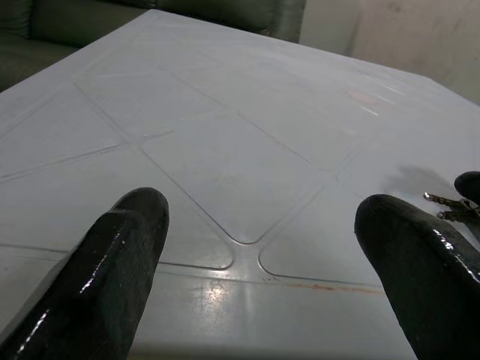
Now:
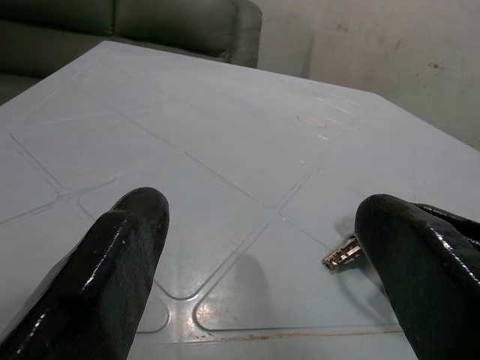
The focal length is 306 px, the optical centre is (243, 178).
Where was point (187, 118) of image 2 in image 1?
[236, 84]
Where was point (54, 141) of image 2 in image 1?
[113, 93]
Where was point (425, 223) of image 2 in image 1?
on the gripper
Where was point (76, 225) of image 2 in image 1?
[141, 168]
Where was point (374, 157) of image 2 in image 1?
[429, 136]
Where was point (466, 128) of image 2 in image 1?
out of view
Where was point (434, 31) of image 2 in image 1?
out of view
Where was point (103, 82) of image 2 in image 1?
[153, 45]
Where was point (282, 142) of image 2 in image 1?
[332, 114]
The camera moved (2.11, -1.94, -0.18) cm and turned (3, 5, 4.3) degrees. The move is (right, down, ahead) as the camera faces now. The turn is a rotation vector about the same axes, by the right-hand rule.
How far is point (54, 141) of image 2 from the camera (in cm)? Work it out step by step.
Same point in image 1: (113, 93)
Lens distortion: small
With the camera's turn undone = (113, 93) rotated by (-3, -5, -4.3) degrees = (76, 118)
Shift in y = 118 - 141 = -23 px
Pixels from centre = 118 - 178 = -60 px
Depth = (focal length * move down - pixels from centre * move ahead) / shift = (306 * (-1.94) - (-60) * (-0.18)) / (-23) = (-593.64 - 10.8) / (-23) = -604.44 / (-23) = 26.3 cm
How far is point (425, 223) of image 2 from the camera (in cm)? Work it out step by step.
Same point in image 1: it moves with the camera, so can't triangulate
Estimated depth ~ 7.5 cm
